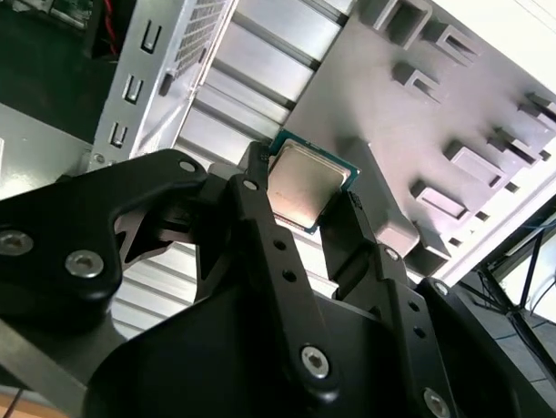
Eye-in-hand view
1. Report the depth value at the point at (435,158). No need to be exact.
Around 13 inches.
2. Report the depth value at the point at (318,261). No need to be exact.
Around 16 inches.
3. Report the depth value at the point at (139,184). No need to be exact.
Around 4 inches.
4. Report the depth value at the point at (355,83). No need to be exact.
Around 12 inches.
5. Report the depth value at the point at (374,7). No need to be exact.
Around 10 inches.
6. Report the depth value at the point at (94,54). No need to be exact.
Around 6 inches.
